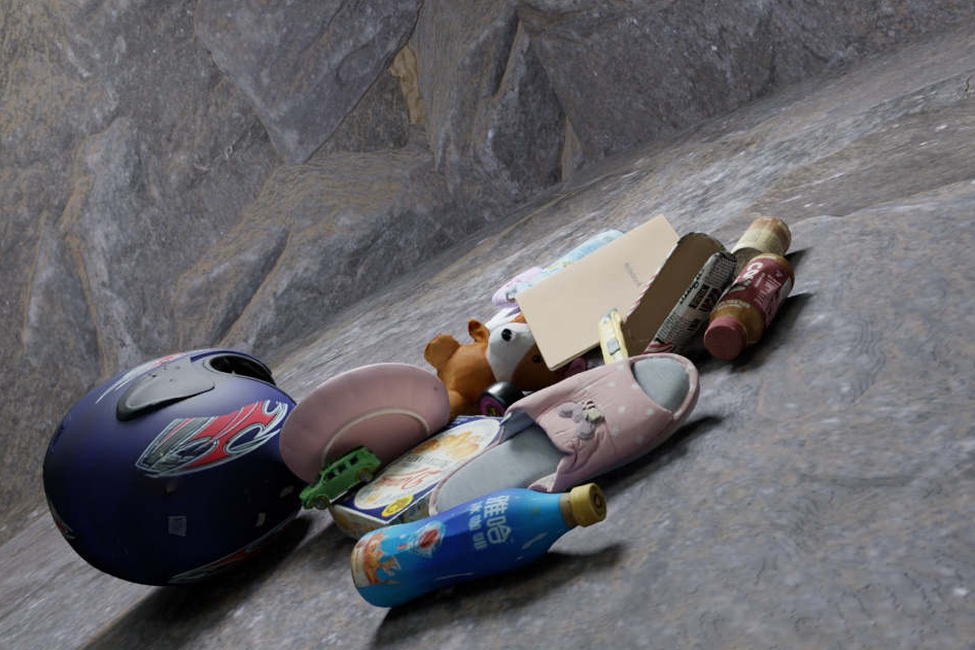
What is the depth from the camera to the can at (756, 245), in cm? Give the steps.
Edge pixels: (731, 253), (789, 229)
Real span across the view: about 7.8 cm
Span in the image = sqrt((789 - 731)^2 + (253 - 229)^2) = 63 px
Focal length: about 940 px
Depth = focal length * real span / span in the image = 940 * 7.8 / 63 = 116.4 cm
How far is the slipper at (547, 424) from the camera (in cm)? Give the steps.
Edge pixels: (429, 495), (699, 381)
Real span across the view: about 26.4 cm
Span in the image = sqrt((699 - 429)^2 + (495 - 381)^2) = 293 px
Depth = focal length * real span / span in the image = 940 * 26.4 / 293 = 84.7 cm
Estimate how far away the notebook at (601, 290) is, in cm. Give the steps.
Edge pixels: (529, 325), (679, 239)
Real span across the view: about 20.2 cm
Span in the image = sqrt((679 - 529)^2 + (325 - 239)^2) = 173 px
Depth = focal length * real span / span in the image = 940 * 20.2 / 173 = 109.8 cm
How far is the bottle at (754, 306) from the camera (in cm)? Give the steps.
Edge pixels: (781, 255), (714, 357)
Real span across the view: about 12.8 cm
Span in the image = sqrt((781 - 714)^2 + (357 - 255)^2) = 122 px
Depth = focal length * real span / span in the image = 940 * 12.8 / 122 = 98.6 cm
